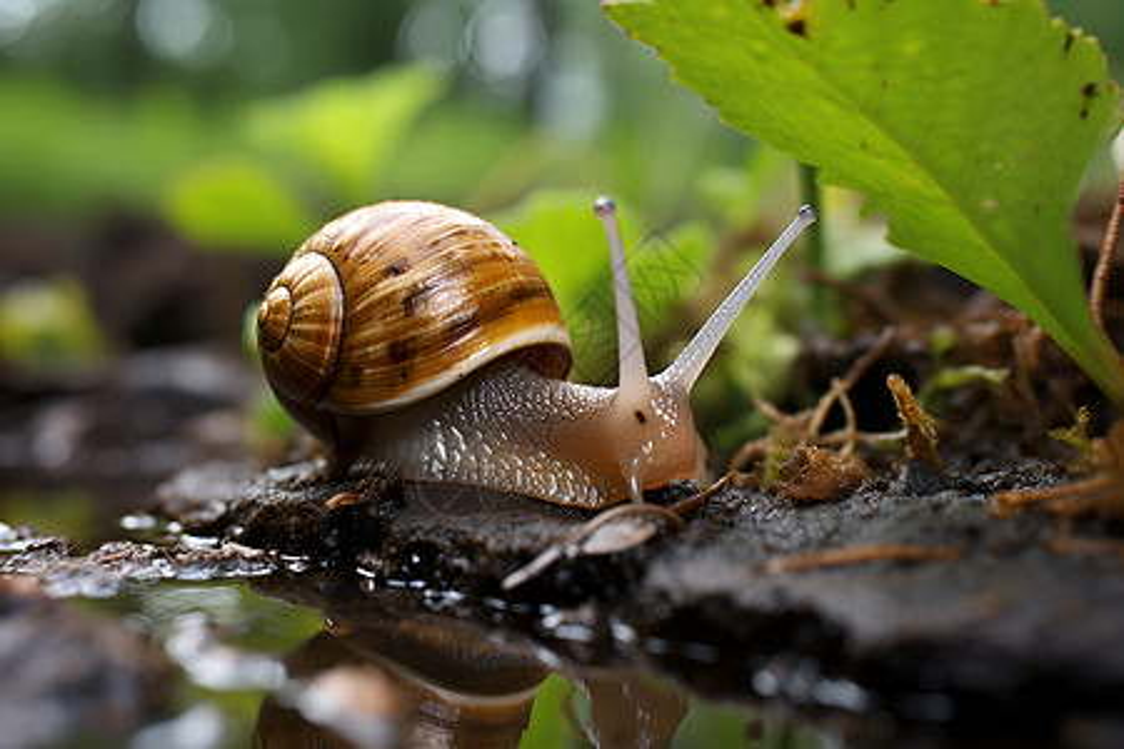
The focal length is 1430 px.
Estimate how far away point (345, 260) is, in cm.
17.0
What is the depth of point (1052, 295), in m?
0.148
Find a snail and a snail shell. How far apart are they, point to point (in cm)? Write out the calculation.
Snail: at (473, 363), depth ≈ 16.6 cm
Snail shell: at (400, 313), depth ≈ 16.5 cm
Difference across the image ≈ 1.0 cm
Depth difference = 16.6 − 16.5 = 0.1 cm
Straight-line distance = √(difference across the image² + depth difference²) = √(1.0² + 0.1²) = 1.0 cm
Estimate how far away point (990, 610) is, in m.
0.122
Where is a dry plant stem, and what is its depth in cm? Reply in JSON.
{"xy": [860, 558], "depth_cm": 13.4}
